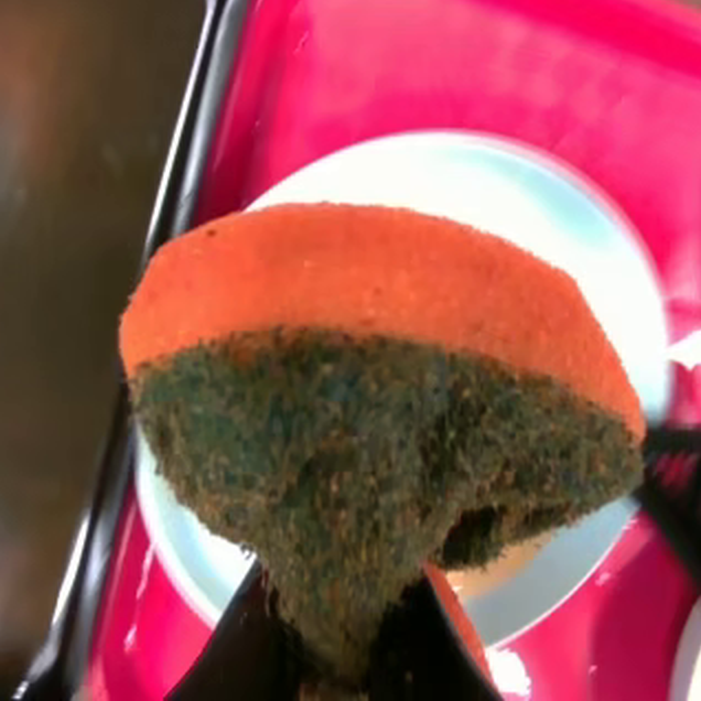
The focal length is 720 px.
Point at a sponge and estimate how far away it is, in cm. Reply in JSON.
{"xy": [386, 402], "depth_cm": 6.0}
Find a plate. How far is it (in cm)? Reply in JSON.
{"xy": [479, 181], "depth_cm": 23.7}
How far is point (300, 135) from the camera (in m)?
0.233
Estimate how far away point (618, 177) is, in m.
0.259
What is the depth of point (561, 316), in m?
0.069
